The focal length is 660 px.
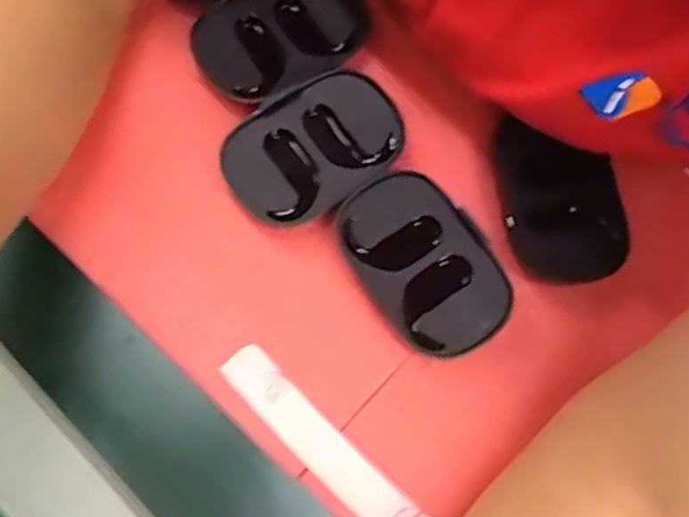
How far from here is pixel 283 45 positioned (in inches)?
13.03

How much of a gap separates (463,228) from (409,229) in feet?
0.08

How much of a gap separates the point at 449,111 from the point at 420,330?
0.12m

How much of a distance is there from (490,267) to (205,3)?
0.19 meters

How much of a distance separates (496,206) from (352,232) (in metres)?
0.07

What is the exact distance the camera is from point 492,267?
30.7 centimetres

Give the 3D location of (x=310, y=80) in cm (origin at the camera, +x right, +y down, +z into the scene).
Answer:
(-1.7, -8.7, 32.3)

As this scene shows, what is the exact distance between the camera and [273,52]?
1.082 feet

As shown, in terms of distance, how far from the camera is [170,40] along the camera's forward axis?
329 millimetres

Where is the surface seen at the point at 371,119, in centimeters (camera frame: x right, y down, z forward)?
(1.3, -6.8, 32.2)

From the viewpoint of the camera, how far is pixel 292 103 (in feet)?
1.05

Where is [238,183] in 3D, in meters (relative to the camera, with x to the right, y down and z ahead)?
(-0.050, -0.035, 0.309)

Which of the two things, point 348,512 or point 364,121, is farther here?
point 364,121

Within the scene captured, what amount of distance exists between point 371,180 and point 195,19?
12.1 centimetres

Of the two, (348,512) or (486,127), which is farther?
(486,127)

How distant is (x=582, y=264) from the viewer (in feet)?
1.03

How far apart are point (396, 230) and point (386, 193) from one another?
0.02 m

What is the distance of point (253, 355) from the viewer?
29.9 centimetres

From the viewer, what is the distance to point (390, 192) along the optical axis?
0.31 meters

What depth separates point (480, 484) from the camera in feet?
0.96
